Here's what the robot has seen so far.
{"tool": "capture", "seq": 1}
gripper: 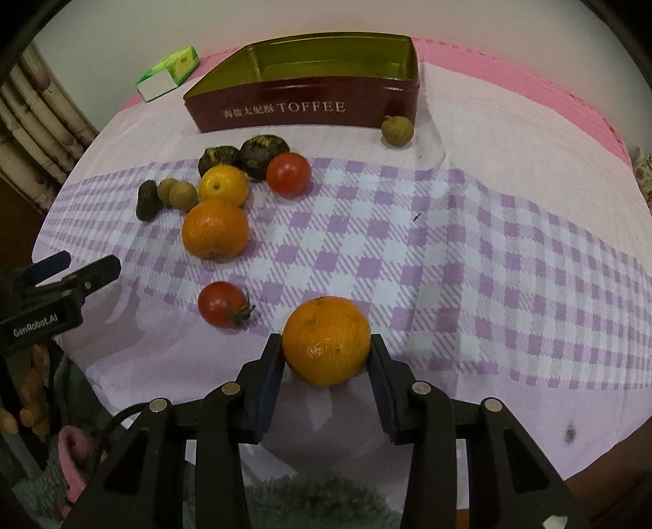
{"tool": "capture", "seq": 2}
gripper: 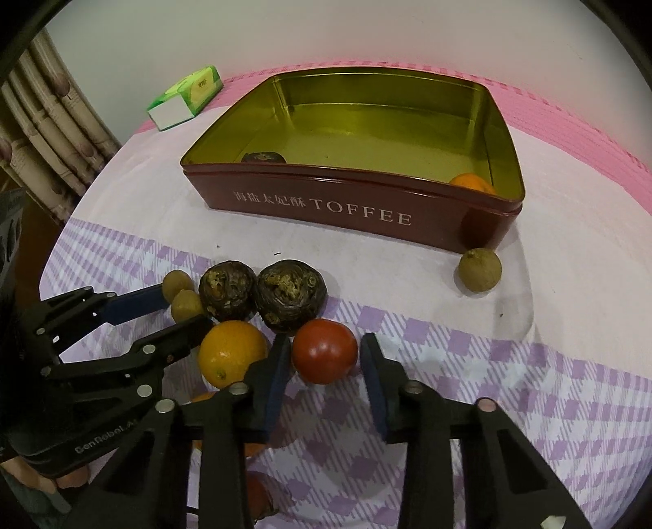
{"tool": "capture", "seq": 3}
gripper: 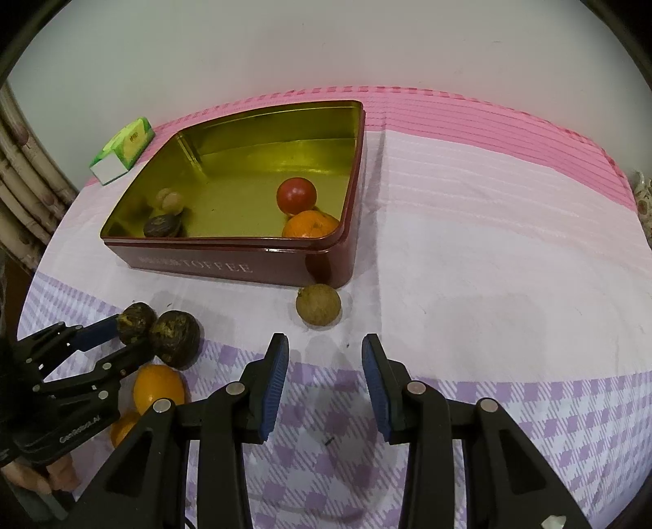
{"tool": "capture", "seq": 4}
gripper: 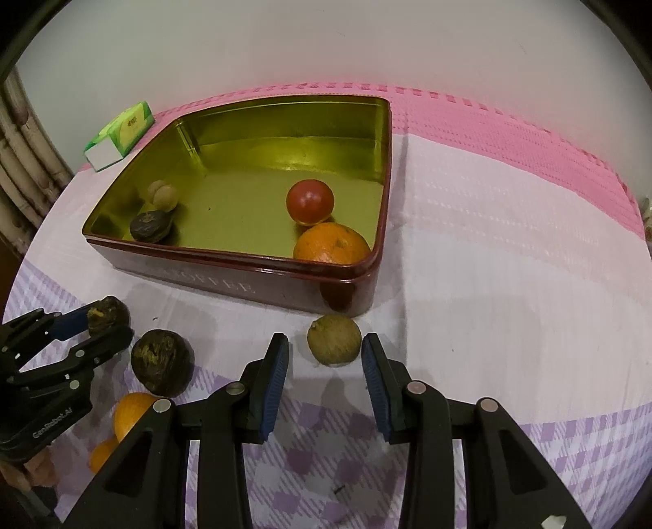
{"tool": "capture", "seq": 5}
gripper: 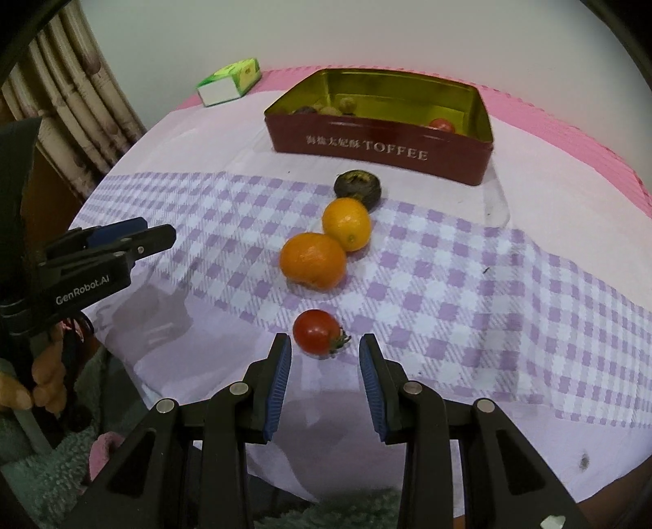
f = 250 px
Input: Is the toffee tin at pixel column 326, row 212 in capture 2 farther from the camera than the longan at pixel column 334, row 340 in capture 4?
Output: Yes
